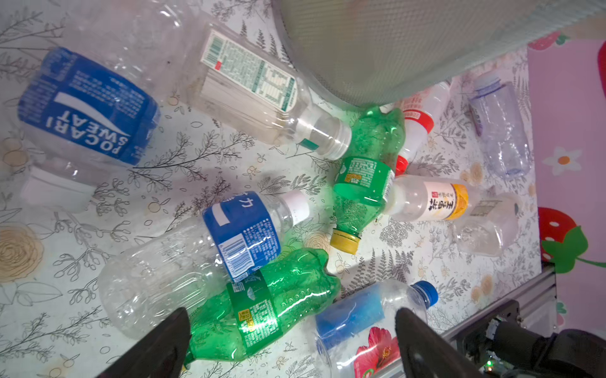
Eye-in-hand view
The side of the image the blue label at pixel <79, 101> must move toward to reach the green bottle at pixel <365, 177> is the right.
The side of the image the blue label must move toward to reach the yellow cap at pixel <344, 242> is the right.
The vertical direction in the picture that takes the blue label to the green bottle is down.
the on-screen vertical direction for getting the blue label to the yellow cap at pixel <344, 242> is down
the blue label is the destination; in depth from the camera, the green bottle goes closer
